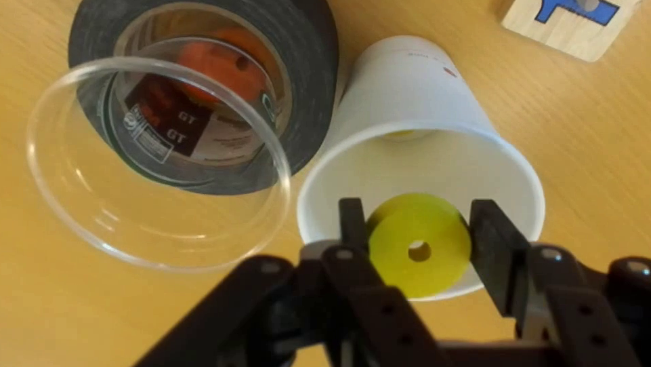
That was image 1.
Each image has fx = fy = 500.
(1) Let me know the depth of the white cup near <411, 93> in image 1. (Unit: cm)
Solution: 18.1 cm
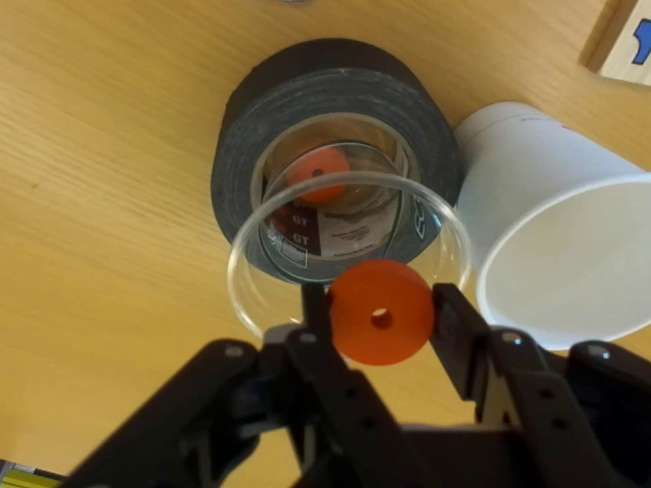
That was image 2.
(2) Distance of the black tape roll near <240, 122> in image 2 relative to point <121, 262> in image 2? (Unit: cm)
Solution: 15.1 cm
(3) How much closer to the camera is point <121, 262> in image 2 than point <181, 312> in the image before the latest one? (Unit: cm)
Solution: 9.3 cm
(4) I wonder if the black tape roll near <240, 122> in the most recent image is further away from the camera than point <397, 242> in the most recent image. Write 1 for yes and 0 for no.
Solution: 0
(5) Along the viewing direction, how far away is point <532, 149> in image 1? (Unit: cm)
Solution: 28.9 cm
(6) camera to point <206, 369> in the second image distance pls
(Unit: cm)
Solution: 10.9 cm
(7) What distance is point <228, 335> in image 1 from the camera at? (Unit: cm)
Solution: 9.6 cm
